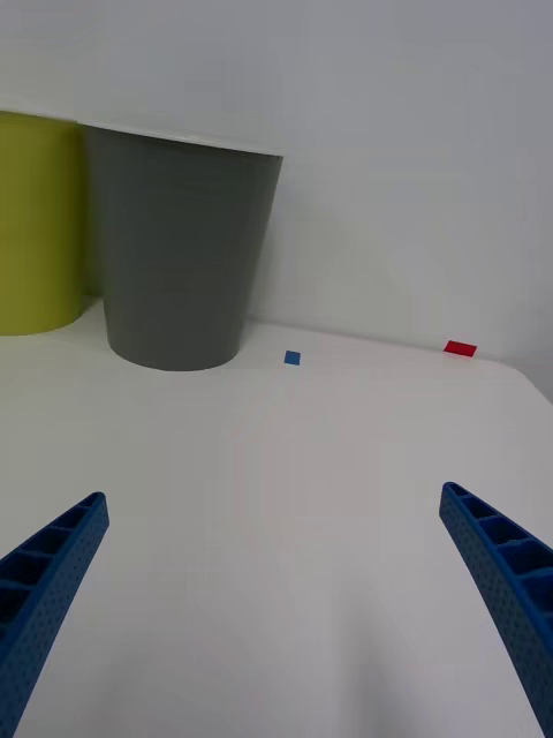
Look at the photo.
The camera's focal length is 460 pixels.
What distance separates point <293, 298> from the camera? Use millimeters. 646 mm
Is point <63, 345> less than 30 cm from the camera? no
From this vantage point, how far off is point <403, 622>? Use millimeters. 261 mm
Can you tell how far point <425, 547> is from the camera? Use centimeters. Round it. 32 cm
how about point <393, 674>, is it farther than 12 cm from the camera yes
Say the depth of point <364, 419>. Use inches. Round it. 18 in
